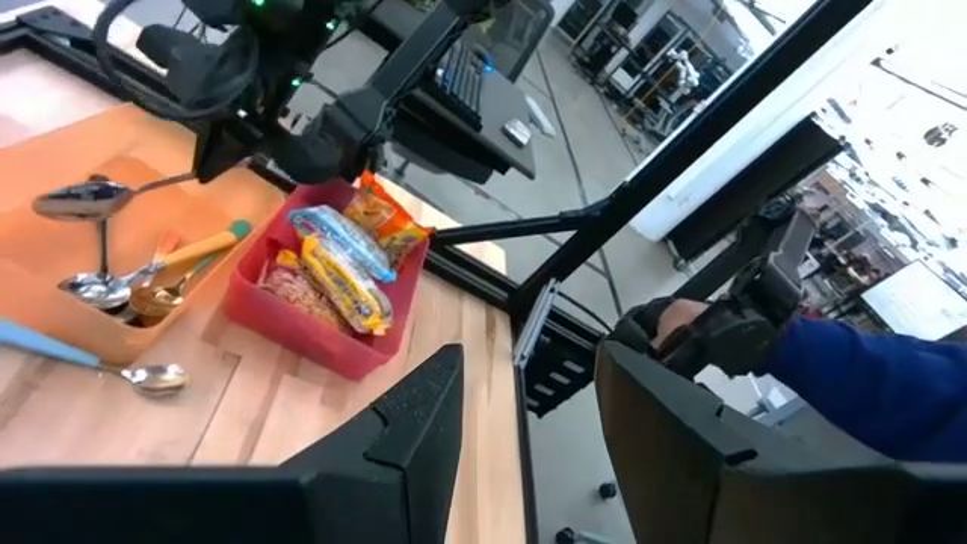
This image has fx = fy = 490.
(1) Must the jaws be moved left so they line up with the packet at pixel (357, 296)? Answer yes or no.
Solution: Yes.
(2) left or right to line up w/ the spoon at pixel (156, 380)?
Solution: Left.
(3) In the eye-in-hand camera, how far vertically is the spoon at pixel (156, 380) from the gripper's approach line, in mm?
Solution: Down by 172 mm.
(4) Still short of the packet at pixel (357, 296) after the jaws advance 270 mm straight ahead? Answer yes or no.
Solution: Yes.
